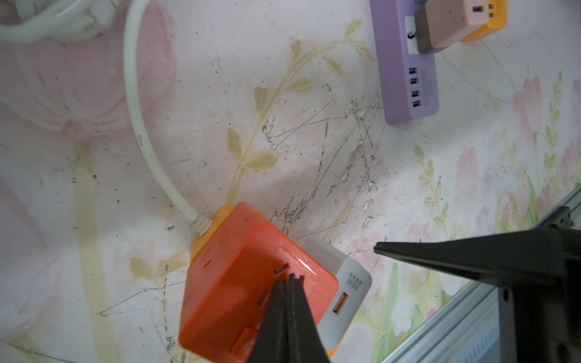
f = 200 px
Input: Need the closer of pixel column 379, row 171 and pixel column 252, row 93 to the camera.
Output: pixel column 252, row 93
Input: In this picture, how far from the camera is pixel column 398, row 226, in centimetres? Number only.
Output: 25.5
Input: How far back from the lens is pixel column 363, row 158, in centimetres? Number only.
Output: 22.8
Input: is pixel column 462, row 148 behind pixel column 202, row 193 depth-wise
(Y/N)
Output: Y
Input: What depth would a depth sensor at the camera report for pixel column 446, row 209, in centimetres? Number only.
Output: 28.9
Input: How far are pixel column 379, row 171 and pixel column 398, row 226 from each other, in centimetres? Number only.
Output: 7.3
